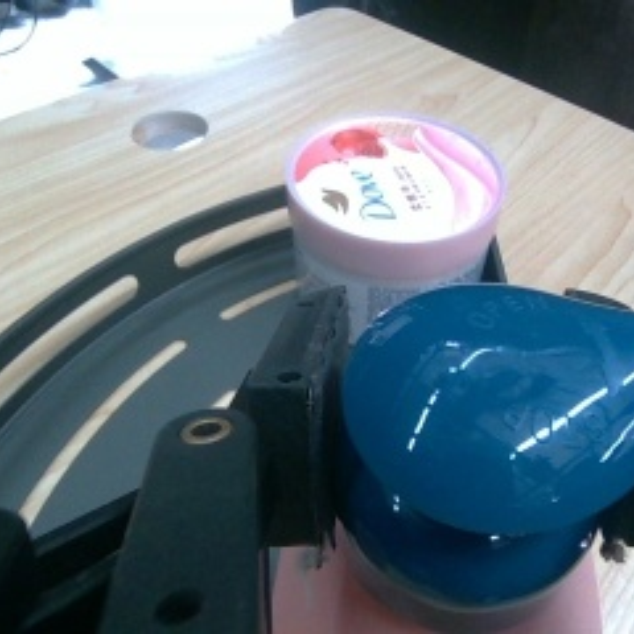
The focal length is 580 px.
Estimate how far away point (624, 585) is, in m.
0.213
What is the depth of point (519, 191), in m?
0.373
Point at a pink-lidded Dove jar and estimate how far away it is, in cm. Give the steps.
Position in the image: (392, 178)
Edge pixels: (295, 254), (492, 158)
Apparent size = sqrt((492 - 295)**2 + (254 - 158)**2) = 219 px
Actual size ~ 10.0 cm
Distance from the camera = focal length * actual size / apparent size = 580 * 10.0 / 219 = 26.5 cm
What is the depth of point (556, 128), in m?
0.432
